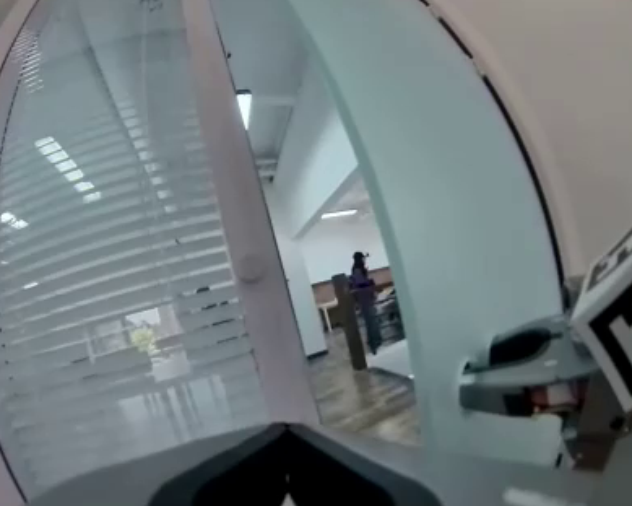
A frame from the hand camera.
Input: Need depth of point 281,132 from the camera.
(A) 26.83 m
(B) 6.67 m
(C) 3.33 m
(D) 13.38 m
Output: C
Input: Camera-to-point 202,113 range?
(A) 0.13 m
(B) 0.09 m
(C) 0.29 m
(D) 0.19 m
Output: C
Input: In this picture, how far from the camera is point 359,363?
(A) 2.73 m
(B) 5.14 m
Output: A
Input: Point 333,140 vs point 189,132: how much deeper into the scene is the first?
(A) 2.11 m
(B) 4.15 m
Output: A
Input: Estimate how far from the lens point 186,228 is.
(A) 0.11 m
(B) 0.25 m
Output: B
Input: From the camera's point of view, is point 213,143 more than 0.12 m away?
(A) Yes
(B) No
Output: A
